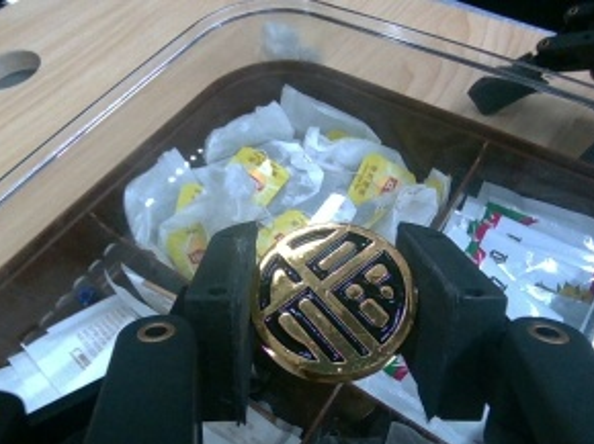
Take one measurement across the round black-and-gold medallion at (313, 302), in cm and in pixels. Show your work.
Physical size: about 3.3 cm
Opposite edges: (257, 302), (414, 302)
Size in pixels = 414 - 257 = 157 px
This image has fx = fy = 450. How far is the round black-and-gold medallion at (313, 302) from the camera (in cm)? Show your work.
Depth = focal length * physical size / size in pixels = 450 * 3.3 / 157 = 9.5 cm
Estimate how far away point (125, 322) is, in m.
0.196
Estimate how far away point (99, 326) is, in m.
0.196
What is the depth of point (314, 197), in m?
0.220
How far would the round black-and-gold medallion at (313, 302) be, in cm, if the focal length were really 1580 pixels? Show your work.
Depth = focal length * physical size / size in pixels = 1580 * 3.3 / 157 = 33.2 cm
